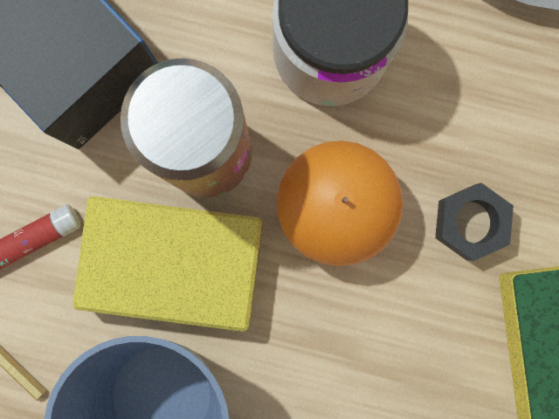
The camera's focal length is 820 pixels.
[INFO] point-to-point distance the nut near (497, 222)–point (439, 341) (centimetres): 7.7
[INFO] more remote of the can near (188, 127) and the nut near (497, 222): nut
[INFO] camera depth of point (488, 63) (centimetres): 48.6
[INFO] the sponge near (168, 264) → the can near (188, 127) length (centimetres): 12.2
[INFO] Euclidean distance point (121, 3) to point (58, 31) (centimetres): 8.4
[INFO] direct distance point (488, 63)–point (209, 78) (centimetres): 20.8
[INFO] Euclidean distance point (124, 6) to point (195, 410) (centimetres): 24.1
